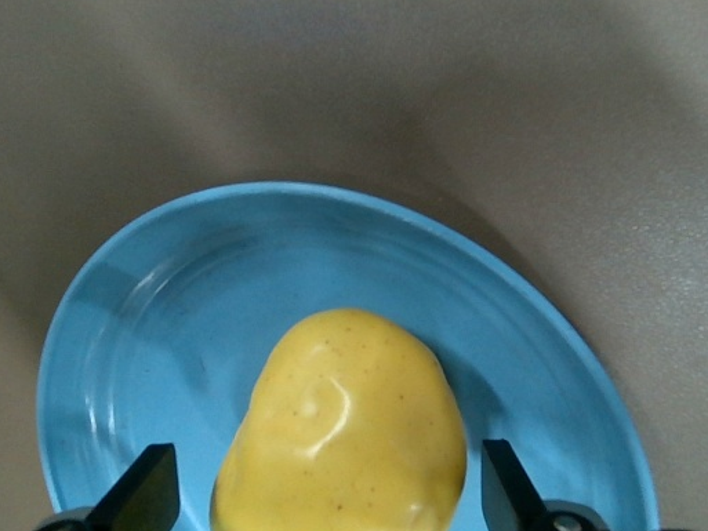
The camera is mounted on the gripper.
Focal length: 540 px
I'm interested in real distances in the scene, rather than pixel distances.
The Euclidean distance from the point at (x=192, y=403) to the point at (x=631, y=315) measures 142 millimetres.
Weighing the point at (x=584, y=362) against the point at (x=192, y=403) for camera distance, the nearer is the point at (x=584, y=362).
The z-distance from the camera to the point at (x=561, y=488) is 148 millimetres.
